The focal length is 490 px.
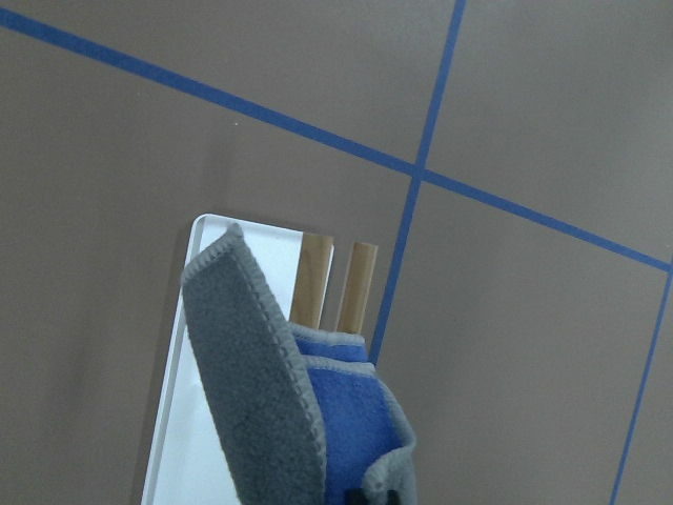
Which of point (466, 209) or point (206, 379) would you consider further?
point (466, 209)

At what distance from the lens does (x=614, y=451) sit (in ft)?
1.924

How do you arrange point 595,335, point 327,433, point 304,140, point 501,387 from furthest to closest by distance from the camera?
1. point 595,335
2. point 501,387
3. point 304,140
4. point 327,433

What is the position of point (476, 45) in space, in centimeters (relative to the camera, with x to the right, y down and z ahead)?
(12.1, -18.1, 42.3)

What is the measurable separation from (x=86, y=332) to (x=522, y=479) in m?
0.449

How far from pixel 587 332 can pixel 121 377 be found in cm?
46.8

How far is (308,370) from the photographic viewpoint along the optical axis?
17.1 centimetres

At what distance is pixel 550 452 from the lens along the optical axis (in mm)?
532

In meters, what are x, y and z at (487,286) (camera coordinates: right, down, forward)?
(0.142, 0.029, 0.461)

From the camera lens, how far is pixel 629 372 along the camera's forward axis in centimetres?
58.1

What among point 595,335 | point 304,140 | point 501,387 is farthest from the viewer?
point 595,335

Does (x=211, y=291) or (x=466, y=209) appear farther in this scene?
(x=466, y=209)

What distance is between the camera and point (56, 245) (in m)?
0.297

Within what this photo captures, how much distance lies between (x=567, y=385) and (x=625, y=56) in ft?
1.167

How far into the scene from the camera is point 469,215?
44.1cm

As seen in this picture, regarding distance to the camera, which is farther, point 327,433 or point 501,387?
point 501,387

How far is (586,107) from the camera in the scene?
0.494 metres

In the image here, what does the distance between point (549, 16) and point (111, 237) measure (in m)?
0.429

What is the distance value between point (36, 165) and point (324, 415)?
0.786 ft

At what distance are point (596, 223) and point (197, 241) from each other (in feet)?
1.373

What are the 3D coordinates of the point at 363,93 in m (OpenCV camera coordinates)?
(0.020, -0.126, 0.379)

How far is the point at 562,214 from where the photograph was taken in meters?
0.496

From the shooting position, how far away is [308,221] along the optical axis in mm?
371
